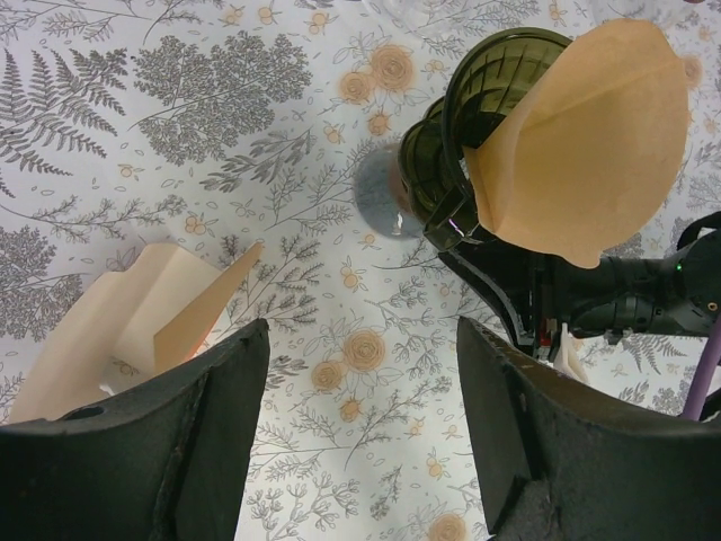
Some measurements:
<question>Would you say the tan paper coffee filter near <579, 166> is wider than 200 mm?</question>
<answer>no</answer>
